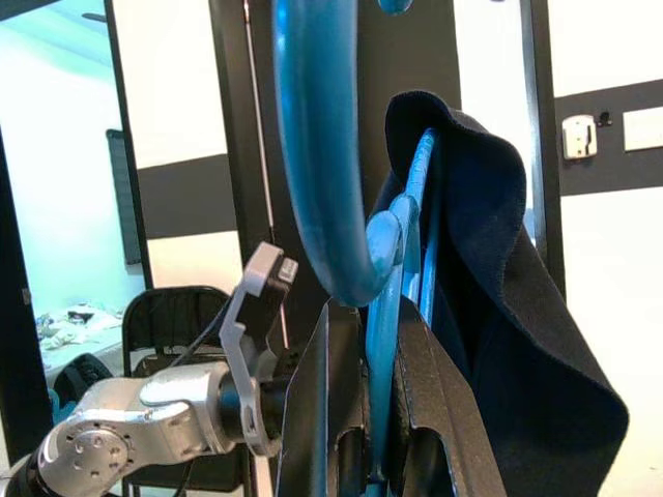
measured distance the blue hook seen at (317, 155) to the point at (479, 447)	4.9 centimetres
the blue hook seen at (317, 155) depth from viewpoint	5.6 centimetres
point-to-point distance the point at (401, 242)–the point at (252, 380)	20.4 centimetres
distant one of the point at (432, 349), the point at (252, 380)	the point at (252, 380)
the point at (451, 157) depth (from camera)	13.6 centimetres
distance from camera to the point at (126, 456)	27.4 centimetres
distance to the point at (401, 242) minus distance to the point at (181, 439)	-18.5 centimetres
